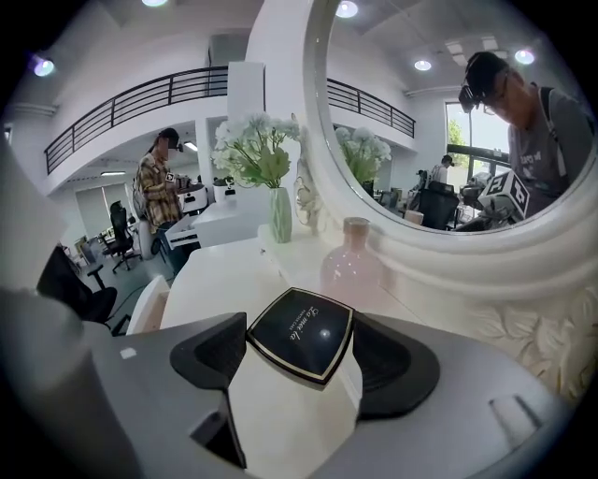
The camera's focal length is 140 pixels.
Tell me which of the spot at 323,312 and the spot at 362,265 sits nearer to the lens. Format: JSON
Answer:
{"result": "spot at 323,312"}
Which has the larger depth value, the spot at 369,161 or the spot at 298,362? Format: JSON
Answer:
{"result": "spot at 369,161"}
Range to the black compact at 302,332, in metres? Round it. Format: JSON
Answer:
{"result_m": 0.09}
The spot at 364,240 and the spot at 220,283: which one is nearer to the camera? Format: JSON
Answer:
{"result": "spot at 364,240"}
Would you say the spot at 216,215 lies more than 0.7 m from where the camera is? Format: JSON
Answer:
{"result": true}
